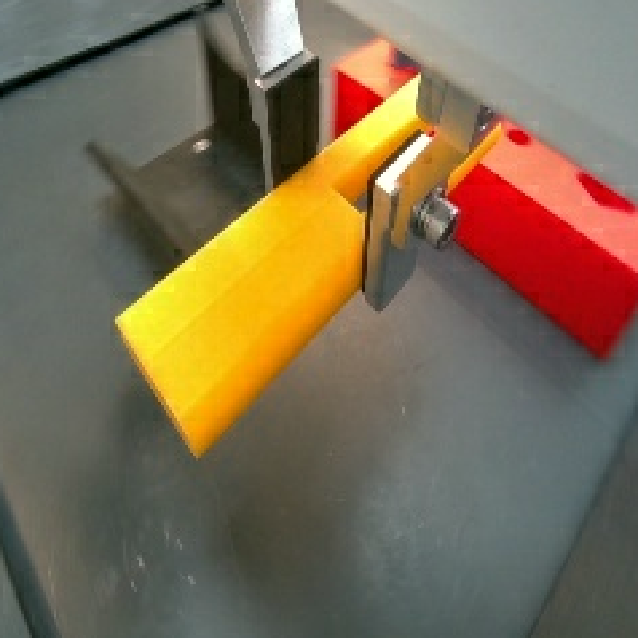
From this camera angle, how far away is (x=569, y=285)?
0.790 ft

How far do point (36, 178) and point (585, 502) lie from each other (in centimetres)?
39.7

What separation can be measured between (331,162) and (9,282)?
0.756ft

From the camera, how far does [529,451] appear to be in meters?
0.216

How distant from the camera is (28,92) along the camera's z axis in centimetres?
38.2

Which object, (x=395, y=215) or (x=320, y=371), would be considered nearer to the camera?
(x=395, y=215)

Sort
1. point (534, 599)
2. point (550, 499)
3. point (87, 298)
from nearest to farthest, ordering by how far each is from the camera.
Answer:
point (534, 599) < point (550, 499) < point (87, 298)

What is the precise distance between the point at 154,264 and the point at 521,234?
9.17 inches

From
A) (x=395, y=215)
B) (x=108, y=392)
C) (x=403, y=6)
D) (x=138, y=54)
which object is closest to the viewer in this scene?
(x=403, y=6)

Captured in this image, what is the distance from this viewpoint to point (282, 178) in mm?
161

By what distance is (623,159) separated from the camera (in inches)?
2.32

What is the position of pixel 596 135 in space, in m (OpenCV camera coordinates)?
(0.040, -0.020, 0.060)

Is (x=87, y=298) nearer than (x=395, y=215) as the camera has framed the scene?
No

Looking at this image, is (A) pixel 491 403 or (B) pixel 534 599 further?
(A) pixel 491 403

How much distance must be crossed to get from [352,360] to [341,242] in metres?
0.105

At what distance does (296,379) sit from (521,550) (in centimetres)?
12.6

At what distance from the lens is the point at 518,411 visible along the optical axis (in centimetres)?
22.7

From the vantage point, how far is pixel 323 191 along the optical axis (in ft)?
0.508

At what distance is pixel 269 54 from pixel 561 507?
20.0 centimetres

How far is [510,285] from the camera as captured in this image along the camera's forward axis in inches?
10.71

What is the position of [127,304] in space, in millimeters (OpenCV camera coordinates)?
(-119, -7, 259)

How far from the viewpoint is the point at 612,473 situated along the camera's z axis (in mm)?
201

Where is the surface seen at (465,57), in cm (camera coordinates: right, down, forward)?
(2.5, -3.3, 7.0)
